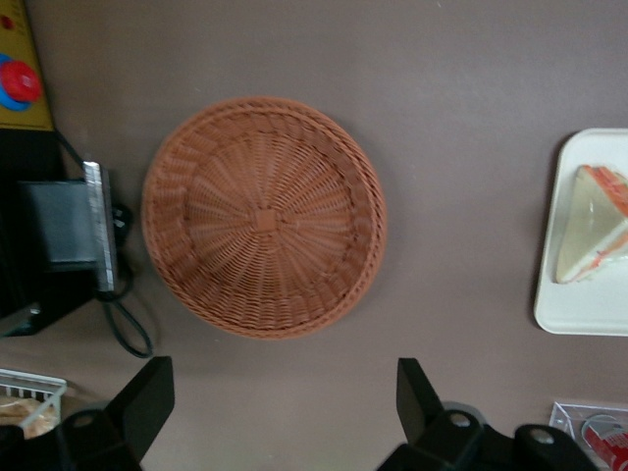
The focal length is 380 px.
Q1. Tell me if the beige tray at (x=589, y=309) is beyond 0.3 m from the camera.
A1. yes

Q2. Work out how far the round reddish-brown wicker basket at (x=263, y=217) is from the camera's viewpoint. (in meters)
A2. 0.49 m

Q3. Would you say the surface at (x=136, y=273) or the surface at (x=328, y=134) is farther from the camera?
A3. the surface at (x=136, y=273)

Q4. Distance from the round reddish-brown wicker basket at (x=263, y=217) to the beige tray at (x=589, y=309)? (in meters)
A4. 0.45 m

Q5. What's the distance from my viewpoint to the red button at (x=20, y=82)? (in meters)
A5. 0.41 m

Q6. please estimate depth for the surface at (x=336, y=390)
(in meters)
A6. 0.56 m

